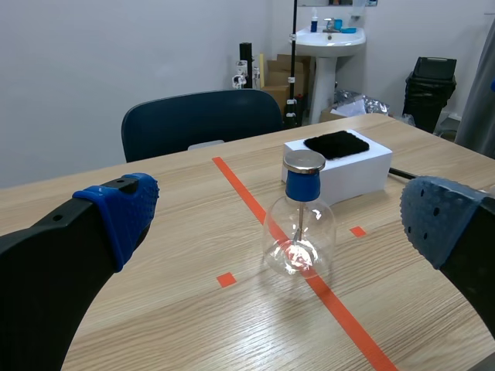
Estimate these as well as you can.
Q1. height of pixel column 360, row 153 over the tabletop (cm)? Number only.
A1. 7.9

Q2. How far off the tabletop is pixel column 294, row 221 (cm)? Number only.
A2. 8.6

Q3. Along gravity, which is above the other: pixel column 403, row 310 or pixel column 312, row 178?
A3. pixel column 312, row 178

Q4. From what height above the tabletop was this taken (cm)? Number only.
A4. 31.4

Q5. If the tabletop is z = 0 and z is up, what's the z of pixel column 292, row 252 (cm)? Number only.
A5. 4.9

